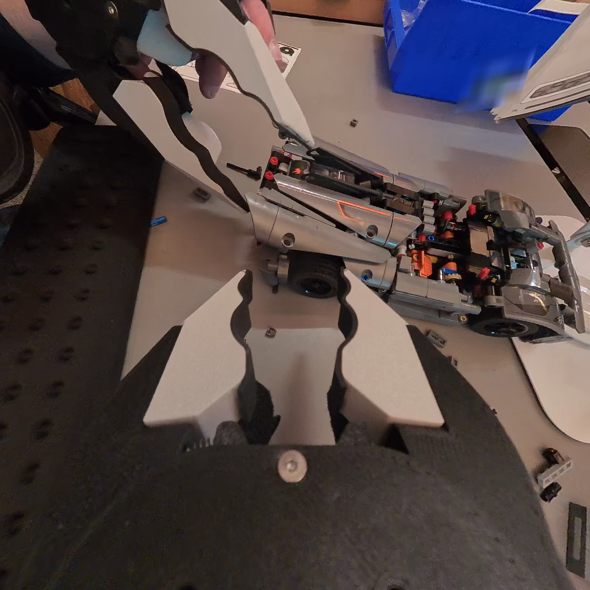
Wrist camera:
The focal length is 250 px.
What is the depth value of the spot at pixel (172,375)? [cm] about 7.2 cm
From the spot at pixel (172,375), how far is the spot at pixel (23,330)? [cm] about 17.3 cm
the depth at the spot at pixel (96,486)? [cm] about 5.0 cm
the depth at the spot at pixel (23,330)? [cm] about 16.5 cm
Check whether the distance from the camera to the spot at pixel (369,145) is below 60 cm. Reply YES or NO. YES
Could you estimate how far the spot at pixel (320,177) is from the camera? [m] about 0.169 m
